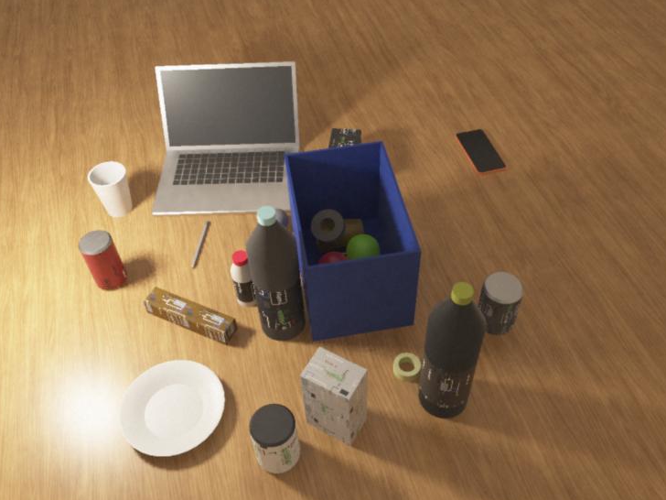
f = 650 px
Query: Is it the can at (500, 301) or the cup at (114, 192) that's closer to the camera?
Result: the can
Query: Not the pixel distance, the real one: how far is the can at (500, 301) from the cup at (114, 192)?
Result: roughly 0.85 m
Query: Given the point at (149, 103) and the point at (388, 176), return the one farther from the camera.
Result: the point at (149, 103)
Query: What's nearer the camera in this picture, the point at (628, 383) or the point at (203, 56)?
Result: the point at (628, 383)
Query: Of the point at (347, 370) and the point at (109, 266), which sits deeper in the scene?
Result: the point at (109, 266)
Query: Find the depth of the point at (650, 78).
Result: roughly 1.78 m
